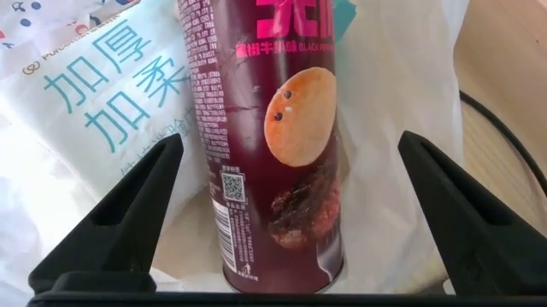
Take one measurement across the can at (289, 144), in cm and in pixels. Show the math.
Physical span ≈ 5.6 cm
Endpoints: (204, 148), (337, 142)
Apparent span = √((337 - 204)² + (148 - 142)²) = 133 px
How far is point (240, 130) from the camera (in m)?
0.105
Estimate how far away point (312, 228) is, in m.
0.119
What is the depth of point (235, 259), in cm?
12.3
